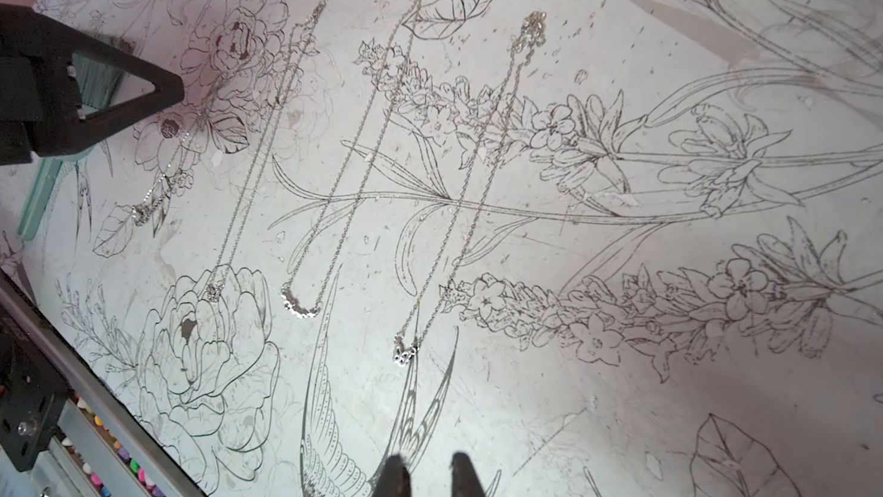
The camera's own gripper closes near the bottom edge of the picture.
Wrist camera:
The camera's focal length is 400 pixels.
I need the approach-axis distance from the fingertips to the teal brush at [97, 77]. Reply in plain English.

Estimated 320 mm.

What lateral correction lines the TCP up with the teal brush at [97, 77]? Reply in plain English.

293 mm left, more or less.

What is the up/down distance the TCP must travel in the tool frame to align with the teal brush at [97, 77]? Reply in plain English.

Should be 54 mm up.

